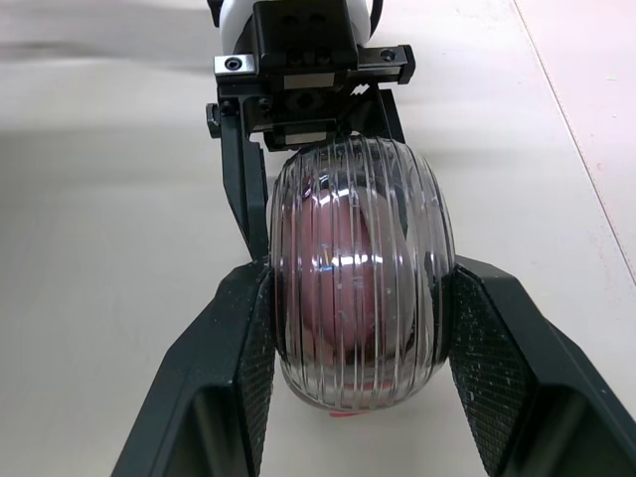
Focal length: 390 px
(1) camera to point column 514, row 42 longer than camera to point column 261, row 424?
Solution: yes
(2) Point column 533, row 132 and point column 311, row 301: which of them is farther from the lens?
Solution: point column 533, row 132
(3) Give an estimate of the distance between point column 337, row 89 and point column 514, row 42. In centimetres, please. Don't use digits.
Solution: twenty-two centimetres
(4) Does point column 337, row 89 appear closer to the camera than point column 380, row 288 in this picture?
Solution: no
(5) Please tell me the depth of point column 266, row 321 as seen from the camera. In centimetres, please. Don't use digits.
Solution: eight centimetres
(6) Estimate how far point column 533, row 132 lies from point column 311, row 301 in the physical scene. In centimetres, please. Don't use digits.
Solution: twenty-two centimetres
